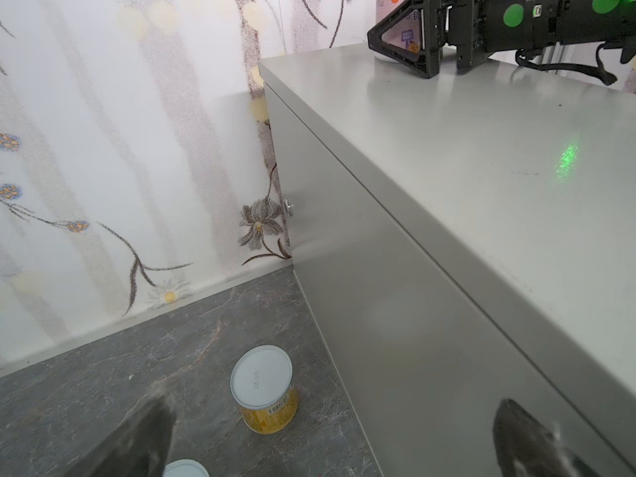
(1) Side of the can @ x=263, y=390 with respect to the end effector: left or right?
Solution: left
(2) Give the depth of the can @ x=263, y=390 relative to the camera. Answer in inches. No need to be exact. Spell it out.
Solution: fifteen inches
